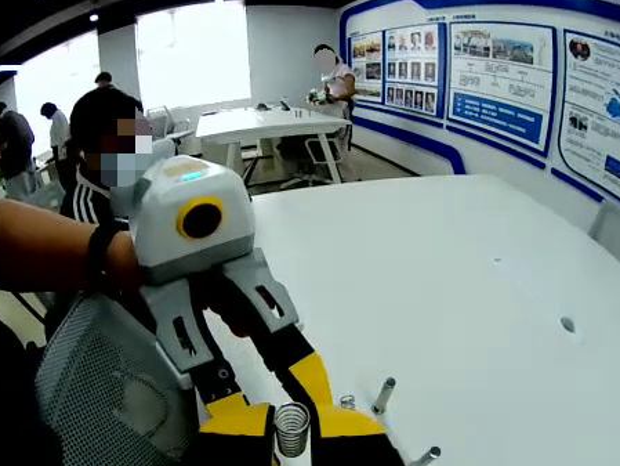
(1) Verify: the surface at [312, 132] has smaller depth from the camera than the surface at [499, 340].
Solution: No.
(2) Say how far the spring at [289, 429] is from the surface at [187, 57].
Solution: 4.69 m.
